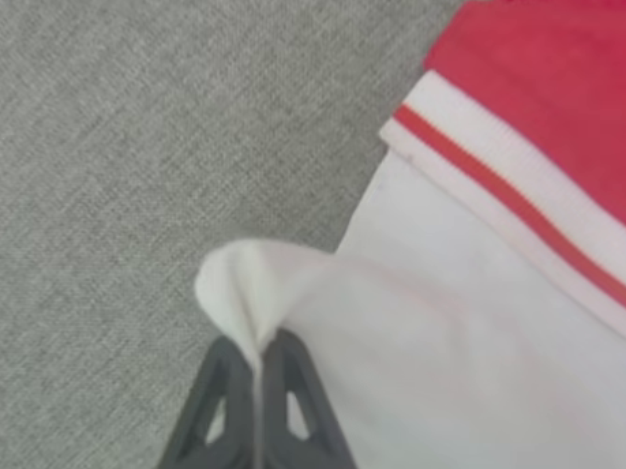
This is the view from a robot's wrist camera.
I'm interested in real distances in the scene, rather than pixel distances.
Query: The spot at <514, 96> from the spot at <86, 184>, distance?
Result: Around 10.2cm.
Query: Tell me which of the spot at <388, 439> and the spot at <86, 184> is more distant from the lens.
Result: the spot at <86, 184>
Query: Quick check: how far is the spot at <533, 3> from the spot at <44, 79>?
Result: The distance is about 11.9cm.
Query: For the log: distance between the spot at <343, 184> and the spot at <388, 439>?
Result: Just about 5.7cm.
Query: Where along the depth axis is the spot at <514, 96>, counting from the camera?
Result: The camera is 15.0cm from the spot at <514, 96>.
Query: Which one's further back, the spot at <44, 79> or the spot at <392, 265>?
Result: The spot at <44, 79> sits farther back.
Query: Depth reading at the spot at <533, 3>?
Result: 15.2cm or so.
Query: Give the depth of the spot at <343, 184> relative to the camera.
Result: 15.2cm.
